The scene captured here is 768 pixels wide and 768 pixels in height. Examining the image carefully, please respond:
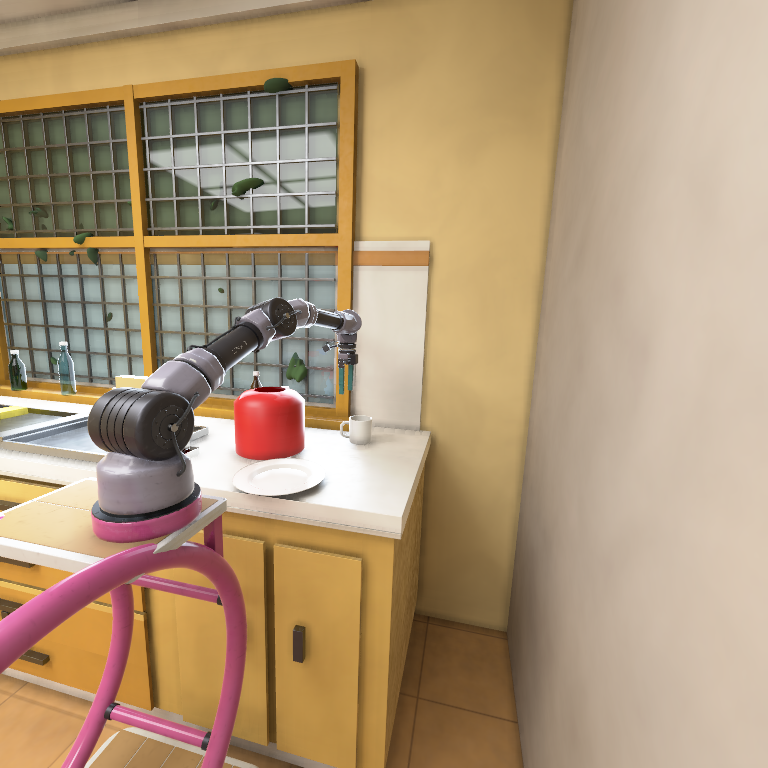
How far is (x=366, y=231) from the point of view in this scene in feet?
5.12

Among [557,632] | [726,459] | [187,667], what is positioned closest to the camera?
[726,459]

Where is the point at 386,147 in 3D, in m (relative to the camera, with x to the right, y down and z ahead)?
(0.010, -0.951, 1.490)

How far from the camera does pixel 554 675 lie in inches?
36.74

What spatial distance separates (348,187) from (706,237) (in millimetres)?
1333

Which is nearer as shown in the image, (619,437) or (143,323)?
(619,437)

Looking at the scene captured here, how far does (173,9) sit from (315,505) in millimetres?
2094

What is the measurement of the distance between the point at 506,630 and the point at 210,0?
2990mm

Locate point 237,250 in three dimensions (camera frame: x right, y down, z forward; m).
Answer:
(-0.667, -0.608, 1.686)

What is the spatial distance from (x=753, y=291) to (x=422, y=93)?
58.84 inches

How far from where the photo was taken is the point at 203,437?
4.735 feet

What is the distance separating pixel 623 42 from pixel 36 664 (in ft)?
8.17

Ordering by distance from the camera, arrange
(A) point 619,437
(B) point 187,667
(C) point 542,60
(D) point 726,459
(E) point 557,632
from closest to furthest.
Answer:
(D) point 726,459, (A) point 619,437, (E) point 557,632, (B) point 187,667, (C) point 542,60

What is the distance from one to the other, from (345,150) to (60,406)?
181.0 centimetres

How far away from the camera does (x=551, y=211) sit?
54.88 inches

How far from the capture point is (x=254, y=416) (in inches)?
47.25

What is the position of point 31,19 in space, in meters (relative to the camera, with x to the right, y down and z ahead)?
(-1.618, -1.673, 1.700)

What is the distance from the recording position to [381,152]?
1497mm

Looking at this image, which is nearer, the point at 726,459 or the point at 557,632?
the point at 726,459

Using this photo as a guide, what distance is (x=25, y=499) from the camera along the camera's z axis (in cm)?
119.1

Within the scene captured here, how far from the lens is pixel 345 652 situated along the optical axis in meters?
1.01

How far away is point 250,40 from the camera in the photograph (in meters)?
1.54

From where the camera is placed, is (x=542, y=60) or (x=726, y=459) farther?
(x=542, y=60)
